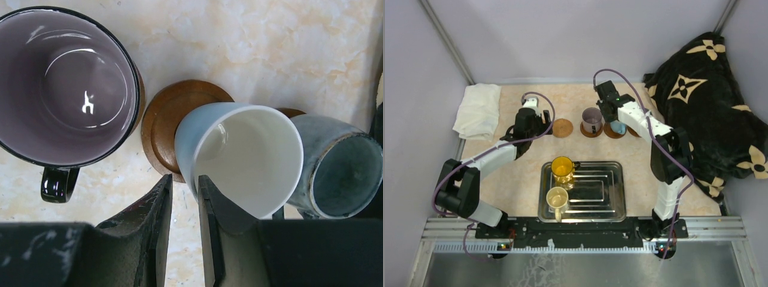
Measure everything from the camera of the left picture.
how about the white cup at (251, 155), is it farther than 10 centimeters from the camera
Yes.
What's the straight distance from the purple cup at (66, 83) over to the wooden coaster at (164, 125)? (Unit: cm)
9.5 centimeters.
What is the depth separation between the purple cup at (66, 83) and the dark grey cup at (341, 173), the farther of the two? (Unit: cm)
4.5 centimeters.
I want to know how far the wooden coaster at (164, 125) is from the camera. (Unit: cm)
23.7 centimeters.
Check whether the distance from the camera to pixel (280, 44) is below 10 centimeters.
No.
